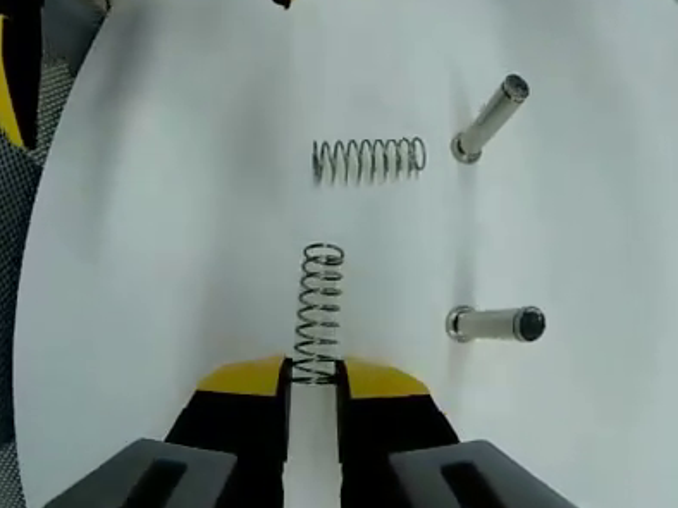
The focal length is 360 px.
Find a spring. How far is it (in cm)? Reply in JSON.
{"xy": [374, 161], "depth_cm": 17.2}
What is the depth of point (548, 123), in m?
0.182
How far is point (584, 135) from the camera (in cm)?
18.0
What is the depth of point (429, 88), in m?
0.187
